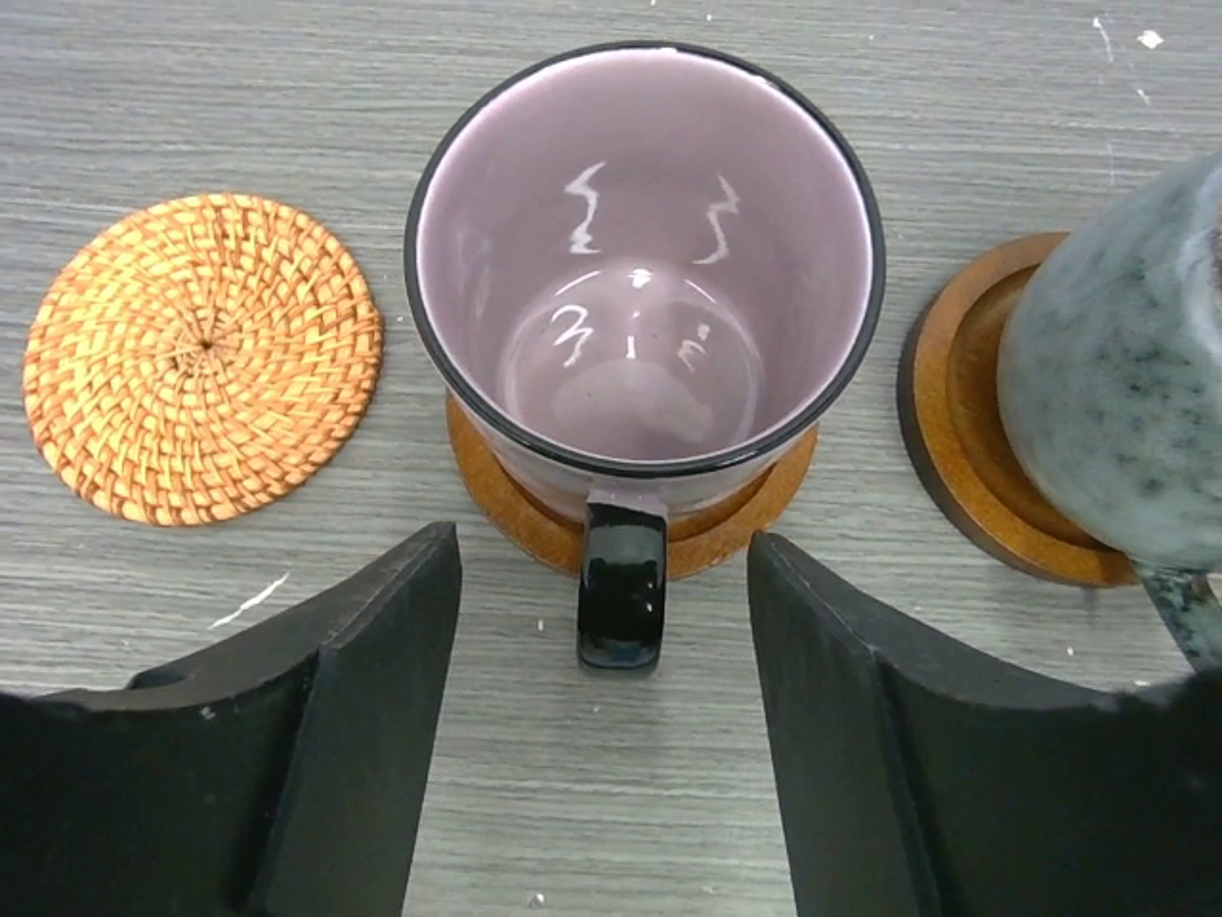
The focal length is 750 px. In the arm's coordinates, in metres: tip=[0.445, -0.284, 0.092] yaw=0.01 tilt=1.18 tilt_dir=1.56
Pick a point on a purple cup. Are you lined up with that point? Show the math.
Purple cup: pixel (646, 268)
Where the gripper would land if it went straight down: (600, 546)
Error right in the image ≈ 0.013 m
Error up in the image ≈ 0.080 m
Image right, in the arm's axes = (cos(yaw), sin(yaw)) = (cos(0.01), sin(0.01)) = (1.000, 0.010)
Image up, in the arm's axes = (-sin(yaw), cos(yaw)) = (-0.010, 1.000)
Move = error right × image right + error up × image up = 0.013 × (1.000, 0.010) + 0.080 × (-0.010, 1.000) = (0.012, 0.080) m
Target = tip + move = (0.445, -0.284) + (0.012, 0.080) = (0.457, -0.204) m
Distance to move = √(0.012² + 0.080²) = 0.081 m
Lined up (within 0.02 m)? 0.081 ≥ 0.02, so no
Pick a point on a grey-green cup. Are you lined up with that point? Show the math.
Grey-green cup: pixel (1127, 383)
Where the gripper would land if it went straight down: (600, 546)
Error right in the image ≈ 0.108 m
Error up in the image ≈ 0.033 m
Image right, in the arm's axes = (cos(yaw), sin(yaw)) = (cos(0.01), sin(0.01)) = (1.000, 0.010)
Image up, in the arm's axes = (-sin(yaw), cos(yaw)) = (-0.010, 1.000)
Move = error right × image right + error up × image up = 0.108 × (1.000, 0.010) + 0.033 × (-0.010, 1.000) = (0.108, 0.034) m
Target = tip + move = (0.445, -0.284) + (0.108, 0.034) = (0.553, -0.250) m
Distance to move = √(0.108² + 0.034²) = 0.113 m
Lined up (within 0.02 m)? 0.113 ≥ 0.02, so no
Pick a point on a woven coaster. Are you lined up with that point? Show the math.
Woven coaster: pixel (201, 360)
Where the gripper would land if it went straight down: (600, 546)
Error right in the image ≈ -0.118 m
Error up in the image ≈ 0.066 m
Image right, in the arm's axes = (cos(yaw), sin(yaw)) = (cos(0.01), sin(0.01)) = (1.000, 0.010)
Image up, in the arm's axes = (-sin(yaw), cos(yaw)) = (-0.010, 1.000)
Move = error right × image right + error up × image up = -0.118 × (1.000, 0.010) + 0.066 × (-0.010, 1.000) = (-0.119, 0.065) m
Target = tip + move = (0.445, -0.284) + (-0.119, 0.065) = (0.326, -0.219) m
Distance to move = √((-0.119)² + 0.065²) = 0.136 m
Lined up (within 0.02 m)? 0.136 ≥ 0.02, so no
